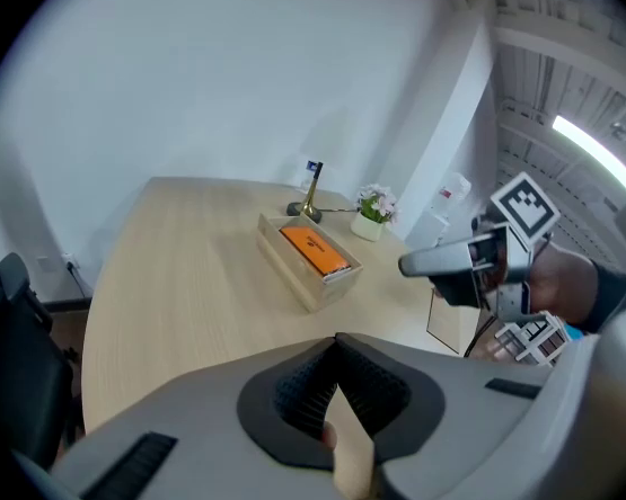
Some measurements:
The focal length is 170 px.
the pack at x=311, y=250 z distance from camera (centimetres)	29.5
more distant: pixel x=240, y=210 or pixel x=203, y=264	pixel x=240, y=210
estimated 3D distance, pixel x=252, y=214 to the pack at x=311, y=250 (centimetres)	26.0
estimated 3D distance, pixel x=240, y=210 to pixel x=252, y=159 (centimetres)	28.3
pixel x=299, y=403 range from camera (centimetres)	6.5
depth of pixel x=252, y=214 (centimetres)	46.6
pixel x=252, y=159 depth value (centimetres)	61.0
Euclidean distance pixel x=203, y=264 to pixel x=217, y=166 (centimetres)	46.3
